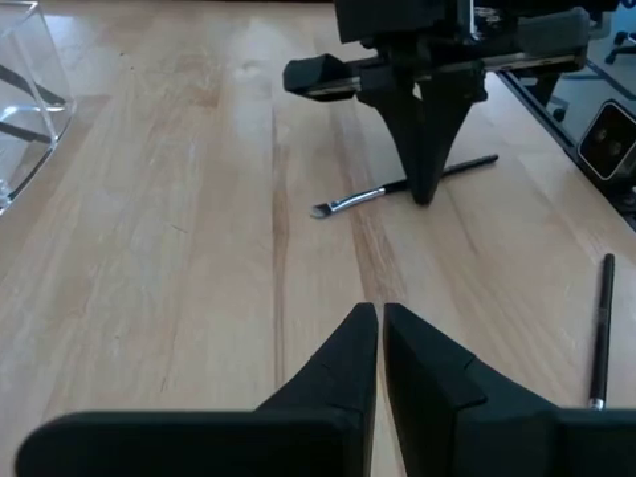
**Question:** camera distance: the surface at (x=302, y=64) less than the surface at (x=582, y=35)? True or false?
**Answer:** False.

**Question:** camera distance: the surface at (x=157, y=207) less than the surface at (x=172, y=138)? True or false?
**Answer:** True.

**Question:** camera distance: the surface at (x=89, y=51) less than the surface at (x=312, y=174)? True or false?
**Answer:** False.

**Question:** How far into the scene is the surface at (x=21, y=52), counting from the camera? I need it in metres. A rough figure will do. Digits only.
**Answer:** 0.31

